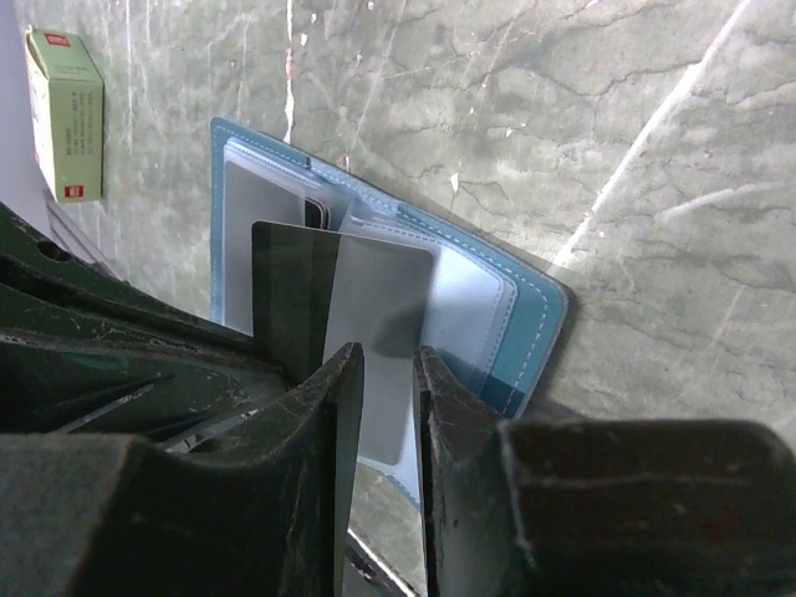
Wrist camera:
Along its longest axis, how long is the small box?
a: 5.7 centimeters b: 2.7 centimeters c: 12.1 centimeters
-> c: 12.1 centimeters
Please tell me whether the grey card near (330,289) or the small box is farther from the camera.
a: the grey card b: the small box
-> b: the small box
